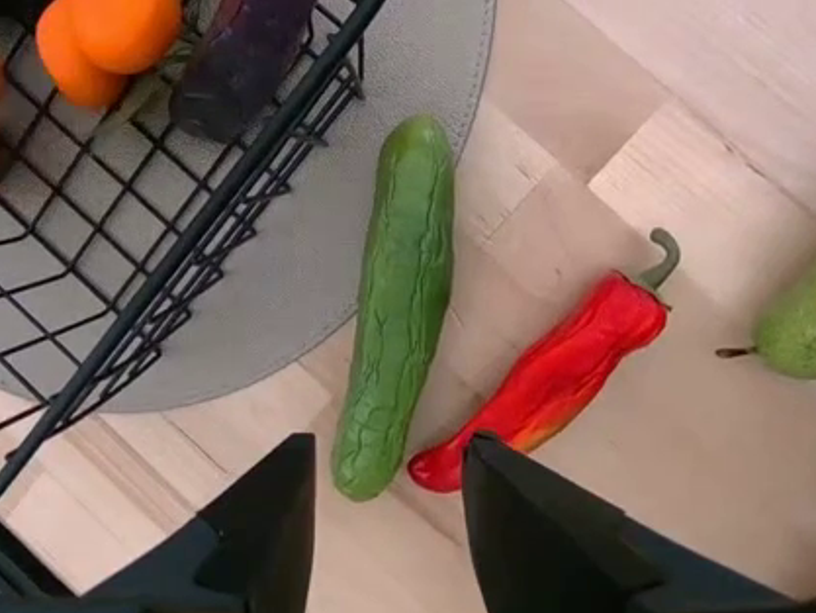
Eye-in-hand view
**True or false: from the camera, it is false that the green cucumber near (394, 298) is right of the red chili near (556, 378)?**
True.

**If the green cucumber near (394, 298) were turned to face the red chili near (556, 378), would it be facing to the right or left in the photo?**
Right.

